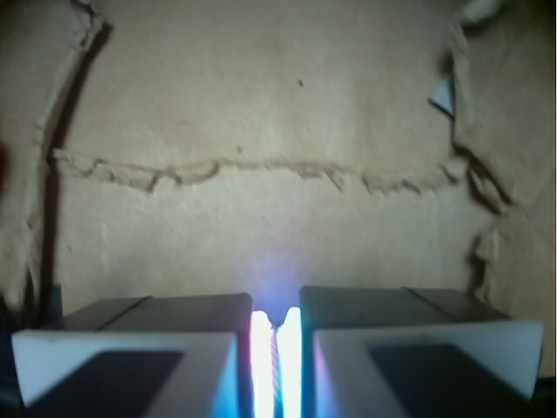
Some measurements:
Question: Checking: how far is the spot at pixel [115, 172] from my camera right now? Answer in a sentence.
Answer: The distance from the camera to the spot at pixel [115, 172] is 71 millimetres.

Question: Estimate depth: the spot at pixel [378, 275]. Answer in a sentence.
Answer: From the lens, the spot at pixel [378, 275] is about 68 millimetres away.

Question: please estimate depth for the spot at pixel [489, 222]
Answer in a sentence.
Answer: From the lens, the spot at pixel [489, 222] is about 68 millimetres away.

Question: Checking: how far is the spot at pixel [265, 269] from my camera right now? Answer in a sentence.
Answer: The spot at pixel [265, 269] appears at a camera distance of 70 millimetres.

Question: How far do you reckon the spot at pixel [546, 305] is from the spot at pixel [486, 274]? Answer in a sentence.
Answer: Measured in 3D, the distance from the spot at pixel [546, 305] to the spot at pixel [486, 274] is 20 millimetres.

Question: Is the spot at pixel [486, 274] nearer than 200 millimetres to the camera or not? Return a boolean.
Answer: true

Question: For this image, determine the depth of the spot at pixel [546, 305]. Answer in a sentence.
Answer: The spot at pixel [546, 305] has a depth from the camera of 64 millimetres.

Question: What is the direct line distance between the spot at pixel [489, 222] and the spot at pixel [265, 269]? Answer in a sentence.
Answer: Between the spot at pixel [489, 222] and the spot at pixel [265, 269], the distance is 57 millimetres.

